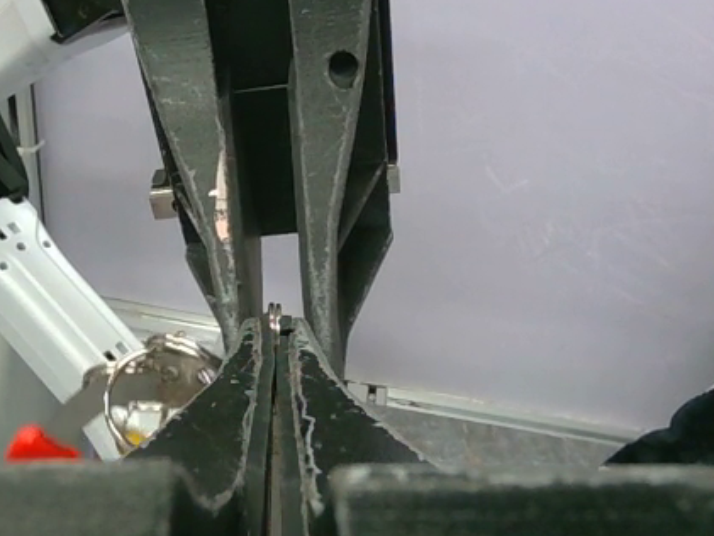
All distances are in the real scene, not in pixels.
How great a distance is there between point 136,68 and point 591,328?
1.645 feet

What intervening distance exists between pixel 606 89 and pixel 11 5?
0.477 metres

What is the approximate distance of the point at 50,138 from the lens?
0.696 meters

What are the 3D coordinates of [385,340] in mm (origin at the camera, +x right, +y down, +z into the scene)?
(28, 74, 770)

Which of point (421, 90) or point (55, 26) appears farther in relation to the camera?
point (421, 90)

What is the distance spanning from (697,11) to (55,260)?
0.516m

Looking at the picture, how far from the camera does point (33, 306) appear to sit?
1.396 feet

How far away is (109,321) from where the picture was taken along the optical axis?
17.62 inches

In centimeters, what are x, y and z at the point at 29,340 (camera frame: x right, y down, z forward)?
(-20.1, 4.4, 43.3)

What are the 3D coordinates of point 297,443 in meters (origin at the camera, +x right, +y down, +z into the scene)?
(-0.007, 0.021, 0.086)

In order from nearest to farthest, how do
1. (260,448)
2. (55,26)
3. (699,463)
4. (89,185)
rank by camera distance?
1. (260,448)
2. (55,26)
3. (699,463)
4. (89,185)

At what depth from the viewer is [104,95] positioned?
67.1cm

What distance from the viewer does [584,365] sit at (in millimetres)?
765

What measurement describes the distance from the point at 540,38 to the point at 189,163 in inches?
19.78

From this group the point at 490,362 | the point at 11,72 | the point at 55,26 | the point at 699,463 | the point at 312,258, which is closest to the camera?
the point at 312,258

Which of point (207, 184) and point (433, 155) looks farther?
point (433, 155)

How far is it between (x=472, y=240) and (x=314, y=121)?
1.787 ft

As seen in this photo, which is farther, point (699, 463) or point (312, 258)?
point (699, 463)

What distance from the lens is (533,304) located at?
2.408 ft

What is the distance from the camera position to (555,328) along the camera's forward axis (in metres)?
0.746

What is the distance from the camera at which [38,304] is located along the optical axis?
42.7 cm

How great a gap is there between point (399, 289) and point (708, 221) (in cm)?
28.1

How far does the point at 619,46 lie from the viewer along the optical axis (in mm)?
609
